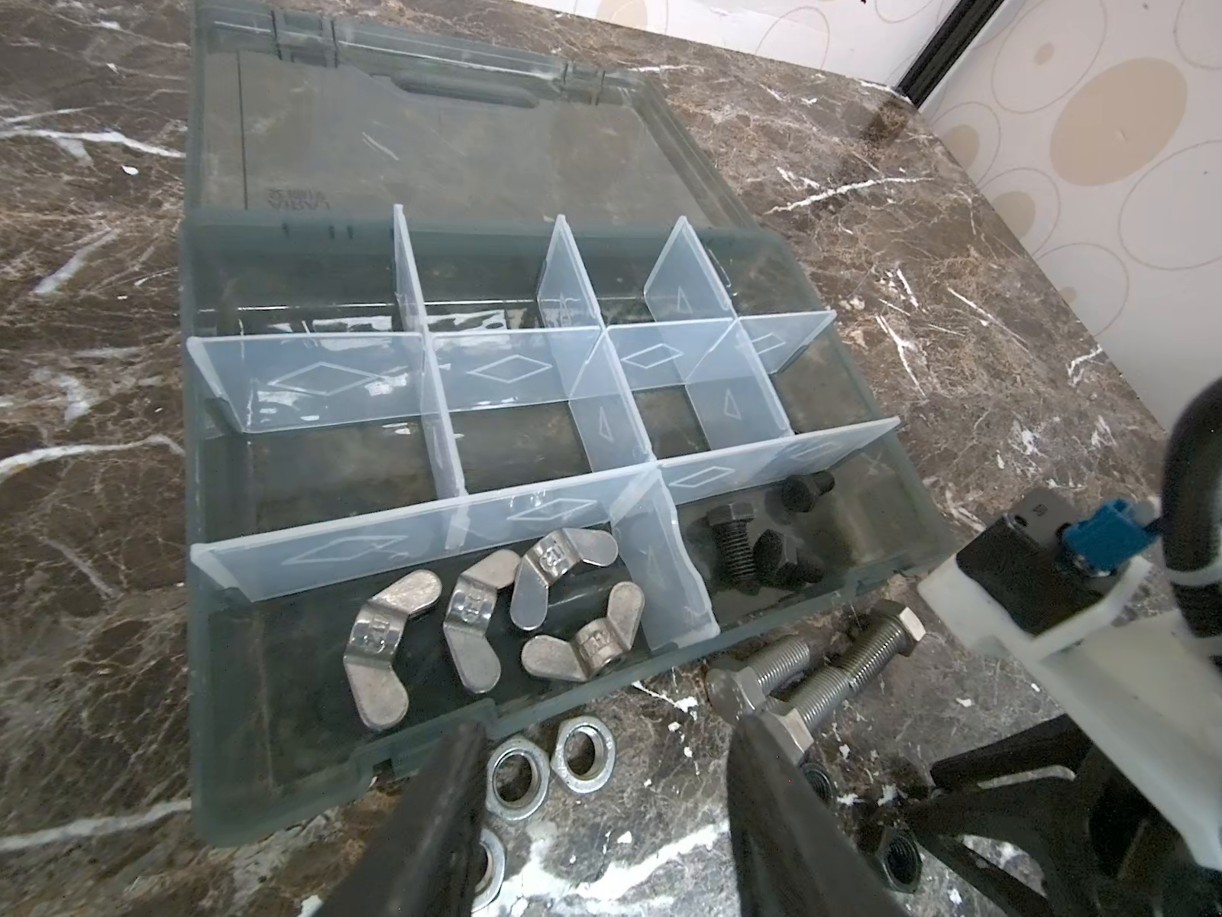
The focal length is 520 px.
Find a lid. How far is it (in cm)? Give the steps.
Position in the image: (358, 119)
Opposite edges: (200, 104), (685, 132)
Apparent size = √((685 − 200)² + (132 − 104)²) = 486 px
Actual size ≈ 30.8 cm
Distance = focal length × actual size / apparent size = 520 × 30.8 / 486 = 33.0 cm
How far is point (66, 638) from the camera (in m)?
0.17
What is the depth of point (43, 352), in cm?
20.0
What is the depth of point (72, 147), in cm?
24.2
